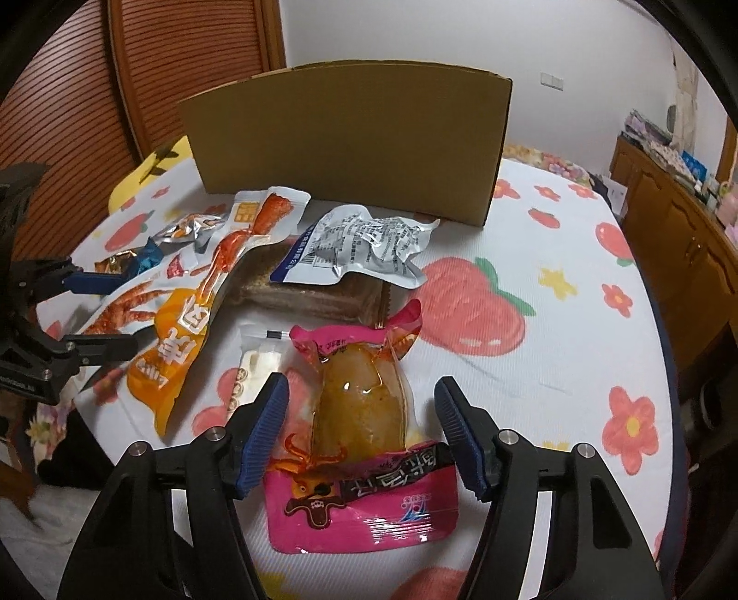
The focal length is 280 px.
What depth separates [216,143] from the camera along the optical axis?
221mm

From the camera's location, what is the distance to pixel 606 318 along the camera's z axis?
14.6 cm

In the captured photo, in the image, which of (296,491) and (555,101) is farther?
(555,101)

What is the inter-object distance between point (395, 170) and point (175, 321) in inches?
7.18

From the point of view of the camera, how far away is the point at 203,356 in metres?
0.145

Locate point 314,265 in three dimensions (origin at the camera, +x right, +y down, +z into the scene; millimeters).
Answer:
(-26, -22, 150)

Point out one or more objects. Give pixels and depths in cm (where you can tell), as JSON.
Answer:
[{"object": "wooden cabinet", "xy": [678, 230]}, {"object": "brown packaged cake", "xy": [313, 295], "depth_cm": 15.0}, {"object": "silver-white packet", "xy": [364, 244], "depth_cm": 14.0}]

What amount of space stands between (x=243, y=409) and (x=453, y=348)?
0.106 m

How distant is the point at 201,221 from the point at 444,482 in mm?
257

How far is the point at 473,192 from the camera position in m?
0.188

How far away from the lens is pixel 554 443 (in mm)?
103

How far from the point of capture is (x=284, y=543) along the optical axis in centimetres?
7.9

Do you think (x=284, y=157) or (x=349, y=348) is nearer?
(x=349, y=348)

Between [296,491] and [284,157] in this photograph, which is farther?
[284,157]

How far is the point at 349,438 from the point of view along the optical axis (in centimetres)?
8.8

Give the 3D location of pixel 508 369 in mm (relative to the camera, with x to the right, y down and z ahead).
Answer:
(76, 33, 132)

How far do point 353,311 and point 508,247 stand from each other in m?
0.135

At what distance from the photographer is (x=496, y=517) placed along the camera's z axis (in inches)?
1.74
